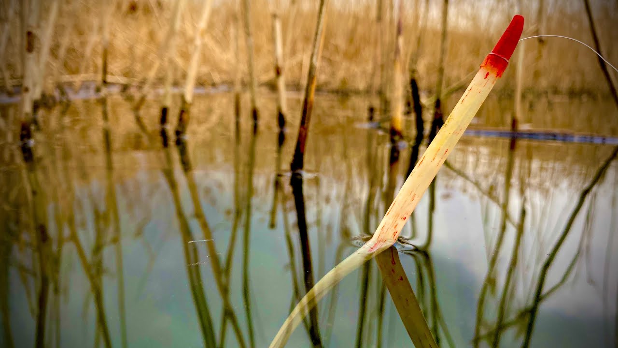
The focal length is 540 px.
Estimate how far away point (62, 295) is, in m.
0.206
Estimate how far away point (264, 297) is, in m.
0.206
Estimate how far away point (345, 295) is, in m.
0.206
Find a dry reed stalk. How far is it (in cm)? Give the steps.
Position in the image: (278, 71)
Edges: (275, 13), (282, 127)
Span in pixels = √((282 - 275)² + (127 - 13)²) = 114 px
Real span ≈ 11.0 cm
Distance from the camera = focal length × real span / span in pixels = 540 × 11.0 / 114 = 52.1 cm
